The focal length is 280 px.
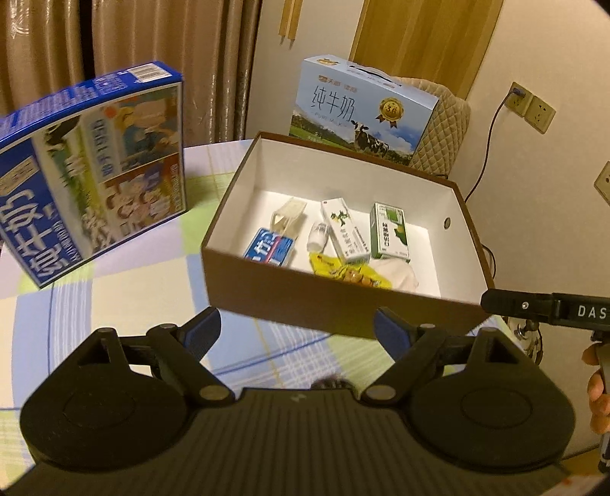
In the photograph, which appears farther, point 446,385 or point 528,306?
point 528,306

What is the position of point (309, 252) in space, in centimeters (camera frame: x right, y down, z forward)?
(1.7, 1.5, 43.0)

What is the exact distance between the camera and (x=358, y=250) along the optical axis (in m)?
0.40

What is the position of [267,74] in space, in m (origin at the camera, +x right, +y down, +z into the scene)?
(-0.133, -0.711, 1.058)

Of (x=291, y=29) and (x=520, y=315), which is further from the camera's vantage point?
(x=291, y=29)

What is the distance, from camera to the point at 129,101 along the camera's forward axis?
244 mm

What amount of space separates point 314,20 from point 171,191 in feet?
2.20

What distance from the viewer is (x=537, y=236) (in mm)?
650

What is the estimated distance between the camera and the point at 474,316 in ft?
0.92

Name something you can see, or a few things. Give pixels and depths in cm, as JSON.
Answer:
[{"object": "checked tablecloth", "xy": [126, 290], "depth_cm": 32.8}, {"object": "crumpled white bag", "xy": [396, 274], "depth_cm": 37.6}]

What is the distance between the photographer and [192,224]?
1.395 feet

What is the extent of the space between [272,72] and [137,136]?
0.92m

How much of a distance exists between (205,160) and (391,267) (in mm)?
407

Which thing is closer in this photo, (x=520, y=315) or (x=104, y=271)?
(x=520, y=315)

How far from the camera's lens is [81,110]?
206 mm

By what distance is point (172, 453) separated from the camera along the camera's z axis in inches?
1.52

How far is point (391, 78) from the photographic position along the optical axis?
1.633 feet

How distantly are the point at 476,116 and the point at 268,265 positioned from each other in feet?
3.03
